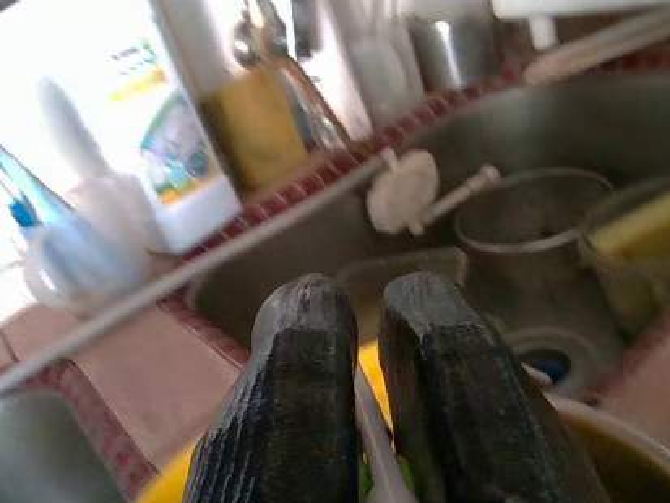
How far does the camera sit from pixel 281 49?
55.6cm

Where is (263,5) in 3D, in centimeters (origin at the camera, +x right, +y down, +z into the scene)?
(-6.2, -21.2, 56.1)

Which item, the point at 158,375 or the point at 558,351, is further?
the point at 558,351

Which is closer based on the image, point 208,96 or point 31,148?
point 31,148

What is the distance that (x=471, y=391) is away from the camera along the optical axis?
0.067m

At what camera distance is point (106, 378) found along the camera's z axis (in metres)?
0.387

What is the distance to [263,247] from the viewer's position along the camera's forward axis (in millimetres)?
513

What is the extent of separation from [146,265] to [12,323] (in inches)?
5.15

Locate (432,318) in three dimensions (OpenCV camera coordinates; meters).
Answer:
(0.012, 0.008, 0.079)

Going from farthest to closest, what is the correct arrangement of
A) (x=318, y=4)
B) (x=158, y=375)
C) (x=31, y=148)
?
(x=318, y=4), (x=31, y=148), (x=158, y=375)

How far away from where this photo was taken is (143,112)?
0.469m

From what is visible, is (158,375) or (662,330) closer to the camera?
(662,330)

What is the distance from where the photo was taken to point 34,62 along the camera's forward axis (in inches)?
19.10

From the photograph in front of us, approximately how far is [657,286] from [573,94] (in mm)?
209

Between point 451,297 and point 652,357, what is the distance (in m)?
0.205

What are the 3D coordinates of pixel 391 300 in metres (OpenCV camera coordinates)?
(0.008, 0.007, 0.093)

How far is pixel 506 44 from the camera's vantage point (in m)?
0.665

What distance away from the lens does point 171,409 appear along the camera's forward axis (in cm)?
33.6

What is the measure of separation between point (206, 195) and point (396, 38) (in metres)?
0.237

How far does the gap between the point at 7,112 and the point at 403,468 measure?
1.645 feet

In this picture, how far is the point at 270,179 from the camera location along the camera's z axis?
580 mm

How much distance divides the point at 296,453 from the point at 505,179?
610 millimetres

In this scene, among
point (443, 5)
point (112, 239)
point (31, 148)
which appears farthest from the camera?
point (443, 5)
